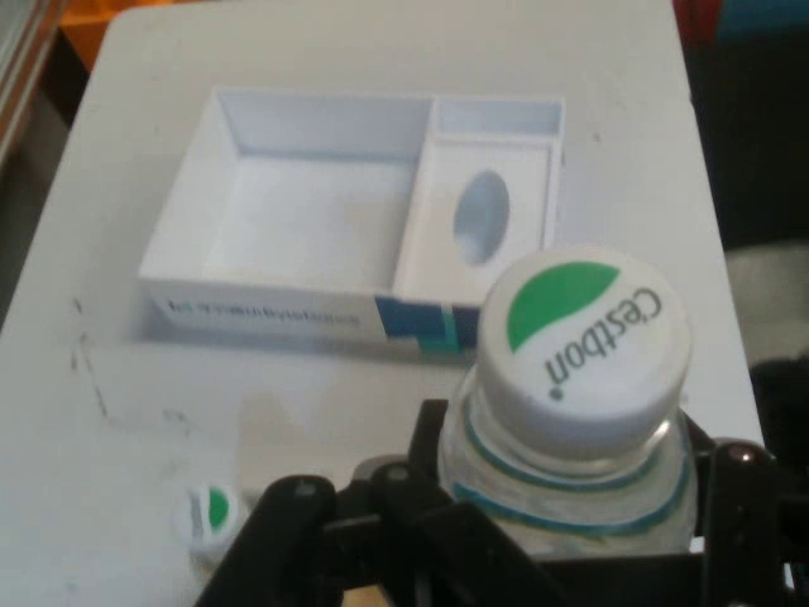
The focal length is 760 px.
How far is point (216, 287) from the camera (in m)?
0.564
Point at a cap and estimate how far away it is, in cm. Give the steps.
Position in the image: (206, 517)
Endpoints: (190, 553), (223, 486)
Size in the image = √((223 - 190)² + (553 - 486)²) = 75 px
True size ≈ 3.4 cm
Depth = focal length × true size / size in the image = 760 × 3.4 / 75 = 34.5 cm
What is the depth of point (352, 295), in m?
0.544
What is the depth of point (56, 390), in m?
0.611
